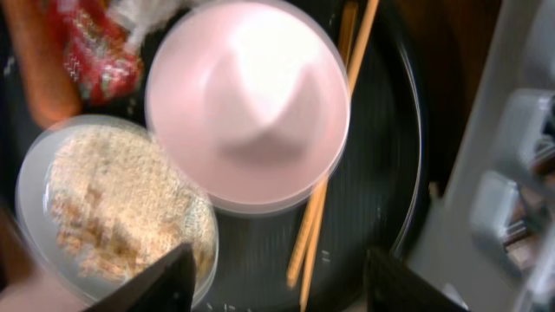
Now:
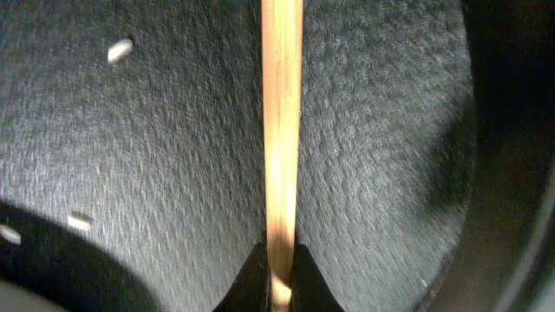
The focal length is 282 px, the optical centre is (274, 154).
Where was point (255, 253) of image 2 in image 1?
on the gripper
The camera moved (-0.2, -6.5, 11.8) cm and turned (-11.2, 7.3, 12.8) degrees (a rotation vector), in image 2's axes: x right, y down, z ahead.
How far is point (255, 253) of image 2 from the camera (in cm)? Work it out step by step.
Match in image 1: it moves with the camera, so can't triangulate
Estimated depth ≈ 8.3 cm
